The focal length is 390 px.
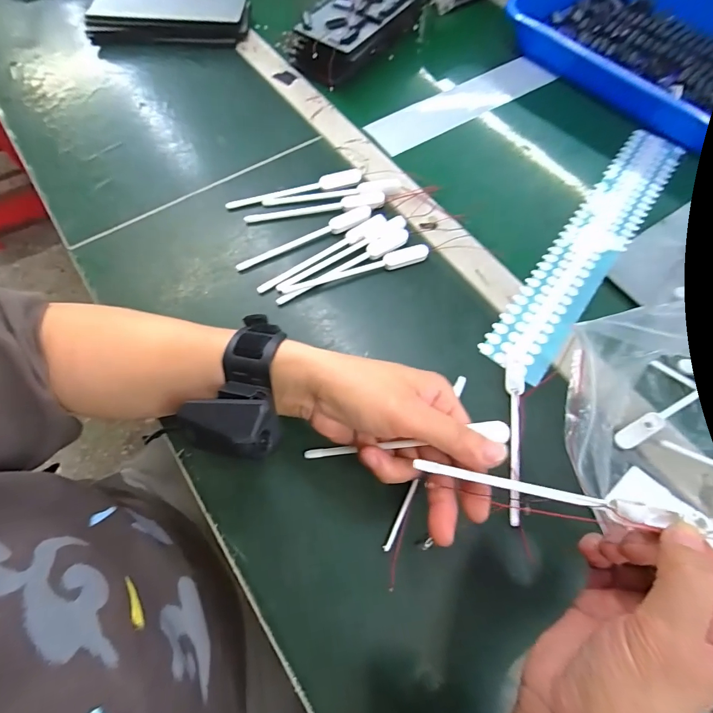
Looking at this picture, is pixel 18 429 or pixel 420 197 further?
pixel 420 197

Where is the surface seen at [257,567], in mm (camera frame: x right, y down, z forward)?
(-70, 150, 280)

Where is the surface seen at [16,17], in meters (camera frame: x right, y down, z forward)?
(-0.490, -0.489, 0.566)

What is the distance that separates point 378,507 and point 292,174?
0.352 meters

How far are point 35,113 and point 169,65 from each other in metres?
0.173

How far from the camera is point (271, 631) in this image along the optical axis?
0.261 metres

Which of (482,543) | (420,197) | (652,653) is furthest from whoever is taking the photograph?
(420,197)

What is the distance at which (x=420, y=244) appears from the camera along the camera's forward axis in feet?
1.267

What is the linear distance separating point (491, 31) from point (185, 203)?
0.540 metres

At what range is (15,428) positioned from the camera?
0.826 feet

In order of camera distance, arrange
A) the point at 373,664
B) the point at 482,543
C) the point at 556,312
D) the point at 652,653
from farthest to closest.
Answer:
the point at 556,312
the point at 482,543
the point at 373,664
the point at 652,653

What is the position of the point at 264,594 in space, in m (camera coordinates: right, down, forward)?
(-0.064, 0.165, 0.272)

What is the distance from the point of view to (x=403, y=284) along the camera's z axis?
380 mm

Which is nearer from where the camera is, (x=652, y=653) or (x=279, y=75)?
(x=652, y=653)

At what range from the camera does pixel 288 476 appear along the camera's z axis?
0.306 meters

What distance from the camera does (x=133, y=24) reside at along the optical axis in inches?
20.15

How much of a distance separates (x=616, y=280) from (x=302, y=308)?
0.988ft

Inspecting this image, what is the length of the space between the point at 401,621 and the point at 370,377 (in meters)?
0.168

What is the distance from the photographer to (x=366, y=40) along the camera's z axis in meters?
0.468

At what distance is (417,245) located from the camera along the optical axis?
1.265ft

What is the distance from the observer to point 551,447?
303 millimetres

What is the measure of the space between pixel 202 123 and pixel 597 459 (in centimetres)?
54.1

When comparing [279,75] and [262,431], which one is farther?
[279,75]
